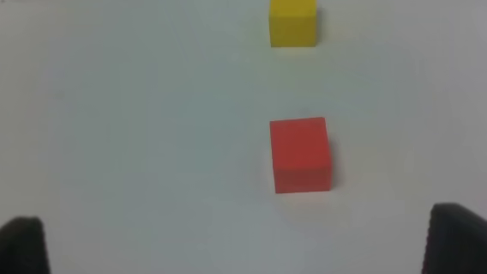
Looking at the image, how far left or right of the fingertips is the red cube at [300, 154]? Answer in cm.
Right by 6.5 cm
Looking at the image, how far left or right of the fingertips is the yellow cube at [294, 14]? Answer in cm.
Right by 7.6 cm
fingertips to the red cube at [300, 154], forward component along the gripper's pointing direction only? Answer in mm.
223 mm
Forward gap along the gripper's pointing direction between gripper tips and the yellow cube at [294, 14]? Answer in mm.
339 mm
